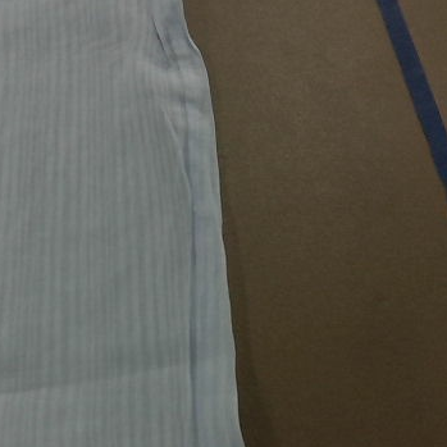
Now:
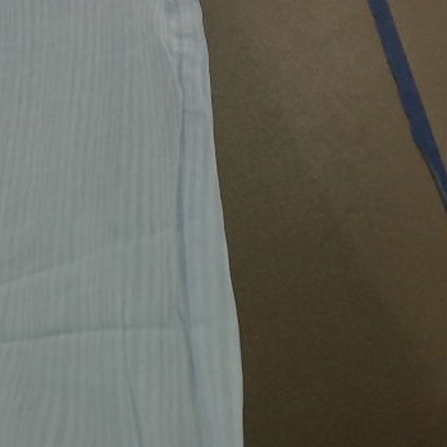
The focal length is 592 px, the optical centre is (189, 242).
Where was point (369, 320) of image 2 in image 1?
[408, 438]
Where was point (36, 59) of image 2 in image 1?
[12, 108]
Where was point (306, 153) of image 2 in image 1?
[327, 226]
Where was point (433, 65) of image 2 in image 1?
out of view
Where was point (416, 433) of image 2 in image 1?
out of view
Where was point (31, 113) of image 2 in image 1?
[5, 173]
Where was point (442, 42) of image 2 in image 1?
out of view
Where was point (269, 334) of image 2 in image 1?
out of view
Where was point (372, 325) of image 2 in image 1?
[411, 444]
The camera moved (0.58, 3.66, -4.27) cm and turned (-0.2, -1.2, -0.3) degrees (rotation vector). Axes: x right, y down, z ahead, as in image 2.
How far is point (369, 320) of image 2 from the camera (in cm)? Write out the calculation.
Same point in image 1: (408, 438)
Lens distortion: small
Without the rotation = (408, 438) rotated by (0.2, 1.2, 0.3) degrees = (421, 438)
Disparity in y = 438 - 320 = 118 px
Pixels from centre = 438 - 242 = 196 px
Depth = (focal length * move down - pixels from centre * move ahead) / disparity = (592 * 3.66 - 196 * (-4.27)) / 118 = (2166.72 - (-836.92)) / 118 = 3003.64 / 118 = 25.5 cm
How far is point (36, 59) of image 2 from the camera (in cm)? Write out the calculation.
Same point in image 1: (12, 108)
Lens distortion: small
Without the rotation = (12, 108) rotated by (0.2, 1.2, 0.3) degrees = (26, 106)
Disparity in y = 106 - 59 = 47 px
Pixels from centre = 106 - 242 = -136 px
Depth = (focal length * move down - pixels from centre * move ahead) / disparity = (592 * 3.66 - (-136) * (-4.27)) / 47 = (2166.72 - 580.72) / 47 = 1586 / 47 = 33.7 cm
